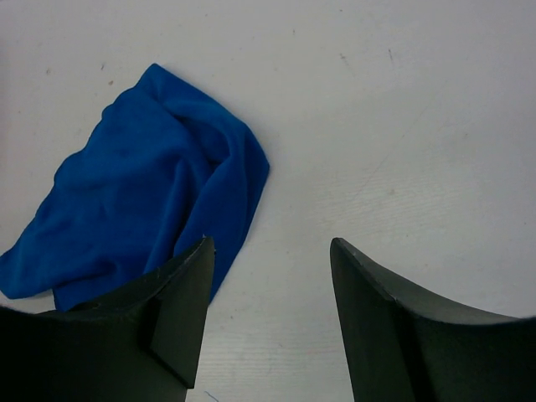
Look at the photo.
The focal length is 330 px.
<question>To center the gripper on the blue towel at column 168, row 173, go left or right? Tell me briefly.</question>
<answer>The blue towel at column 168, row 173 is positioned to the gripper's left.</answer>
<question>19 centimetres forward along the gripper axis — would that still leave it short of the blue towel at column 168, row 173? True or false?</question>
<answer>False.</answer>
